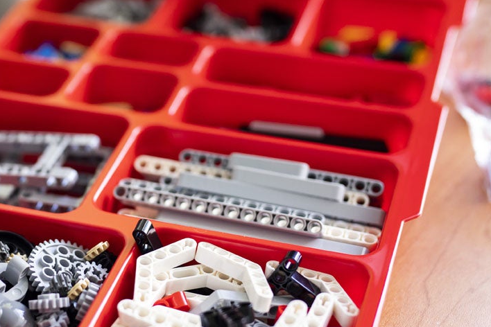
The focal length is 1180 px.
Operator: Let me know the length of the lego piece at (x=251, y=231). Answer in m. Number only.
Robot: 0.117
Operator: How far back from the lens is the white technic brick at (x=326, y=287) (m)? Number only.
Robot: 0.512
